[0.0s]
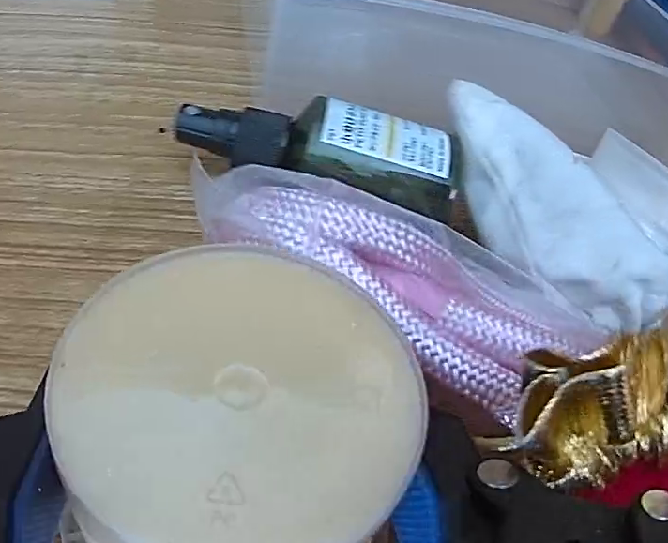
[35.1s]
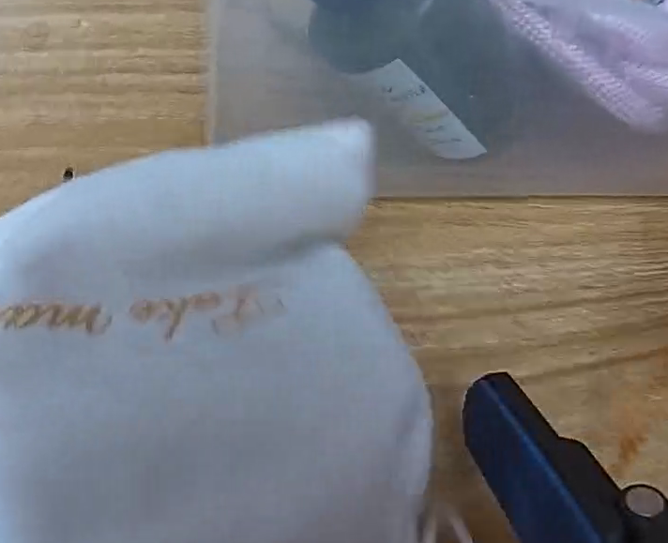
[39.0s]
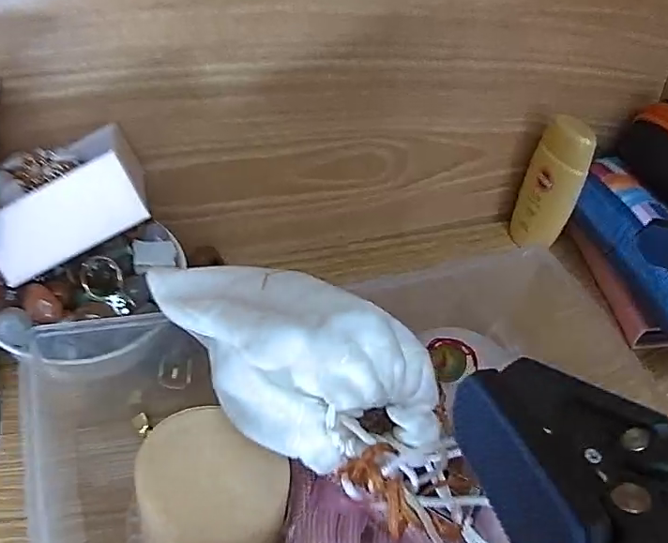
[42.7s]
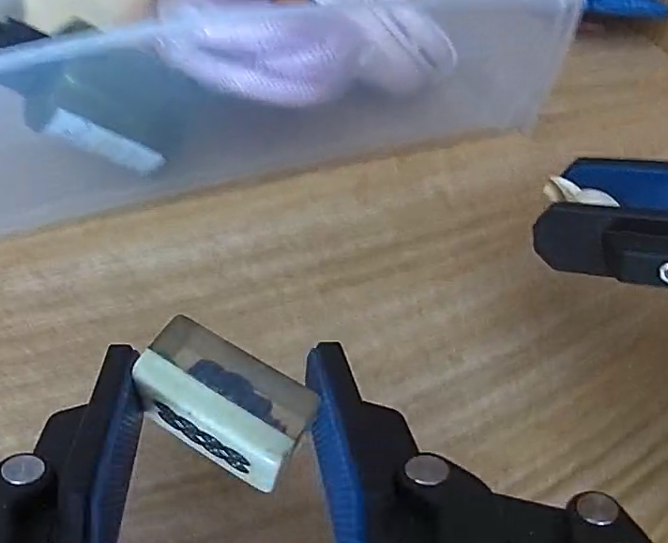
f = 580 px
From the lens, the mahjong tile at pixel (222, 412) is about 102 millimeters away.
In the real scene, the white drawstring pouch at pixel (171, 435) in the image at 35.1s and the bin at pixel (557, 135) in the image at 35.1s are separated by 121 millimeters, point to point.
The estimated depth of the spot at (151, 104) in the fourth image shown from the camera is 168 millimeters.
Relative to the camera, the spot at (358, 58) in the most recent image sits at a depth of 191 millimeters.
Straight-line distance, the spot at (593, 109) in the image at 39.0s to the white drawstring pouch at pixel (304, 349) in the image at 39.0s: 356 millimeters.
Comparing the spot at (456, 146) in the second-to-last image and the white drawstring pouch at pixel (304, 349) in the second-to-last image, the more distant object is the spot at (456, 146) in the second-to-last image.
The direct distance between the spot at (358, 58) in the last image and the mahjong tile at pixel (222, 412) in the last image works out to 137 millimeters.
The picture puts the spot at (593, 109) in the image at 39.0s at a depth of 408 millimeters.
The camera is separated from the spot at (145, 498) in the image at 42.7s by 137 millimeters.
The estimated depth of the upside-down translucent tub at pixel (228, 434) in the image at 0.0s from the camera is 80 millimeters.
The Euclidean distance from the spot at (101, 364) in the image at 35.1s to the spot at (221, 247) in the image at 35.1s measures 27 millimeters.
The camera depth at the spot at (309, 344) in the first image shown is 92 millimeters.
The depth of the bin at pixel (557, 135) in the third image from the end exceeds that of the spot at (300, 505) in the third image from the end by 63 millimeters.
